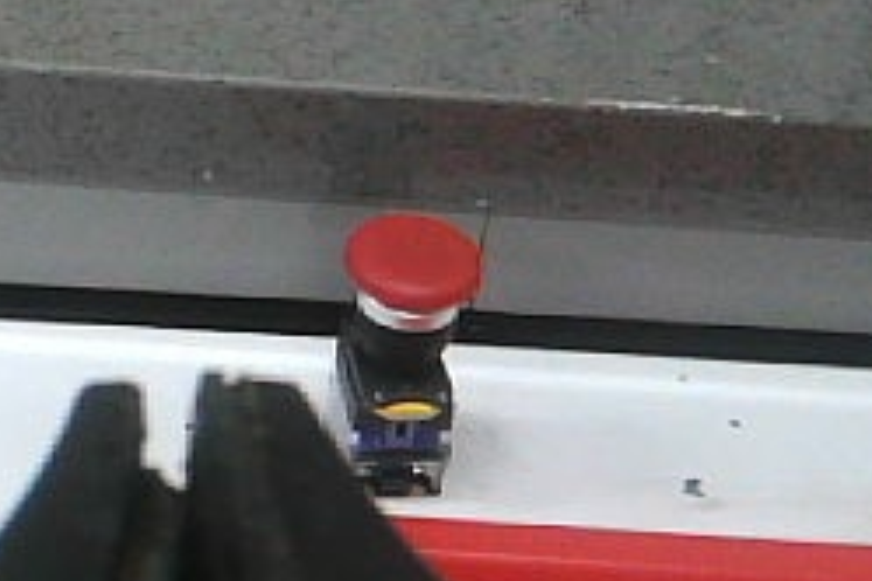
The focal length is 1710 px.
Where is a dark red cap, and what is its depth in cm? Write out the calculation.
Pixel: (411, 260)
Endpoints: (348, 264), (481, 264)
Apparent span = 481 − 348 = 133 px
Actual span ≈ 3.6 cm
Depth = focal length × actual span ÷ apparent span = 1710 × 3.6 ÷ 133 = 46.3 cm
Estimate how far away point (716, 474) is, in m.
0.51
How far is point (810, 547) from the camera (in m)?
0.44
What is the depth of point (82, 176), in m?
0.53
